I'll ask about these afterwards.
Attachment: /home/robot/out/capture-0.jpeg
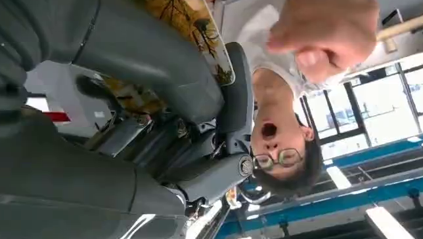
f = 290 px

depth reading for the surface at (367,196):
13.2 feet.
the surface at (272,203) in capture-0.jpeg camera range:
14.2 feet.
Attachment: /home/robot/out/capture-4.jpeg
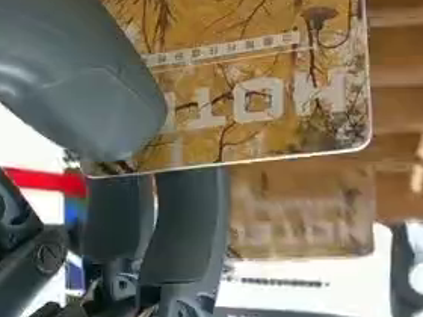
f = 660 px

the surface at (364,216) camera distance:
0.7 feet.
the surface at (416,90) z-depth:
0.7 feet.
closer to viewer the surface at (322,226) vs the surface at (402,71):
The surface at (402,71).
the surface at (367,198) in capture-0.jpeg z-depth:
13.2 feet.
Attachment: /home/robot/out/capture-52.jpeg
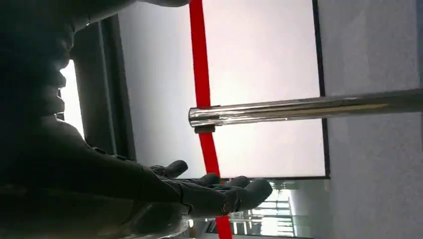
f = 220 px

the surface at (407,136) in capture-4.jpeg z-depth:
0.7 feet.
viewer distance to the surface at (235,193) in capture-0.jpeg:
6.9 feet.
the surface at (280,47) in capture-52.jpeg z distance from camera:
8.6 feet.
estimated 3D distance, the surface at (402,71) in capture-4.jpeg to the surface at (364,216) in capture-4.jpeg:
0.2 feet.
